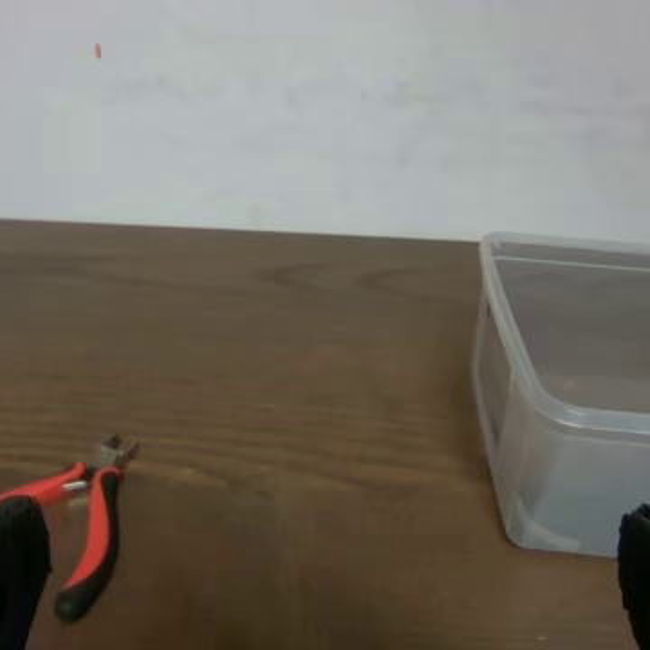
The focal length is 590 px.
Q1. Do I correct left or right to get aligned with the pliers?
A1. My answer: left.

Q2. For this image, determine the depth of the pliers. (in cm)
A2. Its depth is about 30.6cm.

